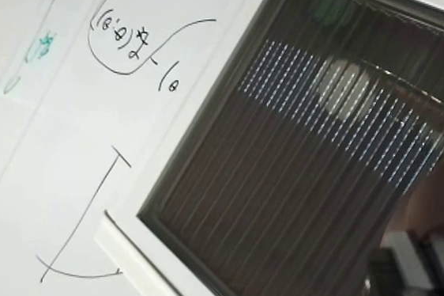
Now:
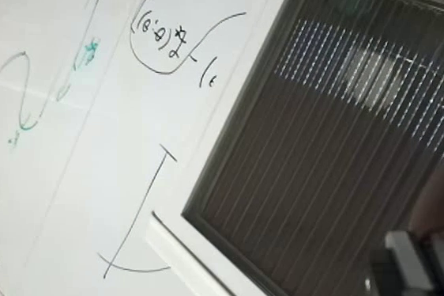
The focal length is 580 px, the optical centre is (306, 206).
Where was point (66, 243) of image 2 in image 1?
[2, 243]
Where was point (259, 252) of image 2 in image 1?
[217, 262]
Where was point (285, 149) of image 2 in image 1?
[252, 155]
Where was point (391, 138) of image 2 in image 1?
[364, 152]
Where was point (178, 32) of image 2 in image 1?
[140, 33]
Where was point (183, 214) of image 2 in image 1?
[139, 215]
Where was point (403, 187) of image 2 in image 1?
[374, 203]
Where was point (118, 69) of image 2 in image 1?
[74, 65]
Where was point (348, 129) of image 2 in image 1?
[319, 139]
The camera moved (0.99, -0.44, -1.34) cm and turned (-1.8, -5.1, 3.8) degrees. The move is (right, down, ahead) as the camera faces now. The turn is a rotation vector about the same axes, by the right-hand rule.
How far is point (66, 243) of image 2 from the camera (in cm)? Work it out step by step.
In image 1: (2, 243)
Lens distortion: small
With the camera's turn undone = (2, 243) rotated by (1.8, 5.1, -3.8) degrees = (68, 241)
Disparity in x = 68 - 66 = 2 px, too small to triangulate
Estimated depth: about 106.4 cm
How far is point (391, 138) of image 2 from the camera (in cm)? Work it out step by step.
In image 1: (364, 152)
Lens distortion: small
With the camera's turn undone = (364, 152) rotated by (1.8, 5.1, -3.8) degrees = (413, 127)
Disparity in x = 413 - 391 = 22 px
Pixels from centre = 413 - 306 = 107 px
Depth = (focal length * move right - pixels from centre * move ahead) / disparity = (580 * 0.99 - 107 * (-1.34)) / 22 = (574.2 - (-143.38)) / 22 = 717.58 / 22 = 32.6 cm
